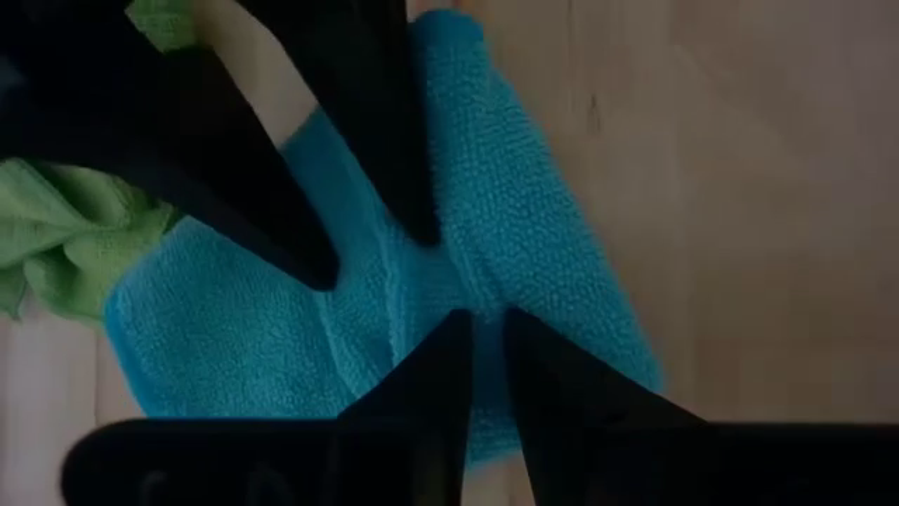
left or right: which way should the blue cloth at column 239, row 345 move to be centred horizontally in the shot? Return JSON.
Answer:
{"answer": "right"}
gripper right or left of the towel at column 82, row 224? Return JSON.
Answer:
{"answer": "right"}
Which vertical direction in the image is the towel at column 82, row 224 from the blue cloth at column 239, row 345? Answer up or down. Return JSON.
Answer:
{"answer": "up"}
